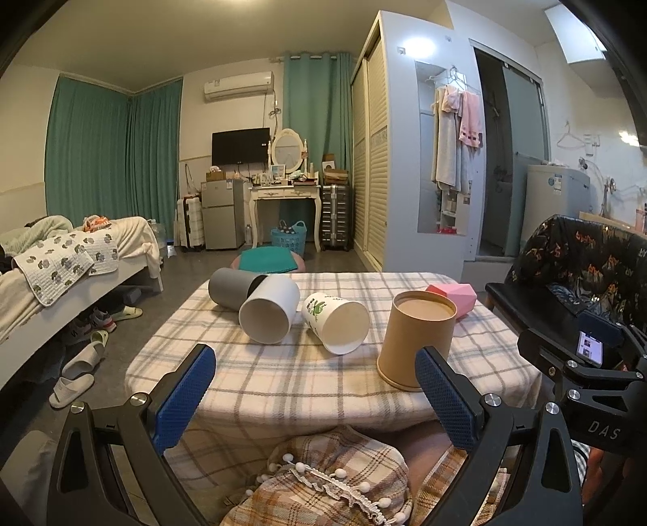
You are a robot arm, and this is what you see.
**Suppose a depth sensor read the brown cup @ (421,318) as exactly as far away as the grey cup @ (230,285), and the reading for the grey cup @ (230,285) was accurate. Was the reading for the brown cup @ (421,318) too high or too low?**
too high

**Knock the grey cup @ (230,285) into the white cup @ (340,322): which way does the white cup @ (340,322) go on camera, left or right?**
right

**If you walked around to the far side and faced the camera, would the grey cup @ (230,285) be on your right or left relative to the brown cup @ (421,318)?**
right

